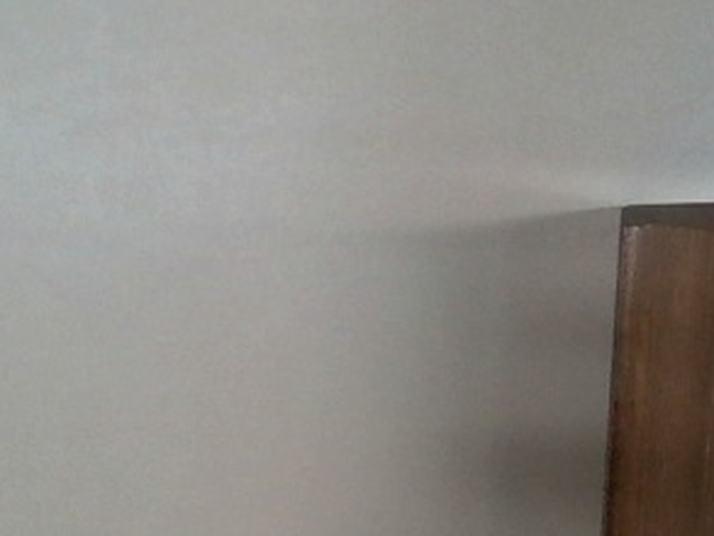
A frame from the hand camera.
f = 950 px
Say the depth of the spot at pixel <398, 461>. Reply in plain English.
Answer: Maybe 61.3 centimeters.
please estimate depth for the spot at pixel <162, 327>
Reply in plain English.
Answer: About 61.4 centimeters from the camera.
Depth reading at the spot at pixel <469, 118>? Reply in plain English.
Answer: About 60.1 centimeters from the camera.
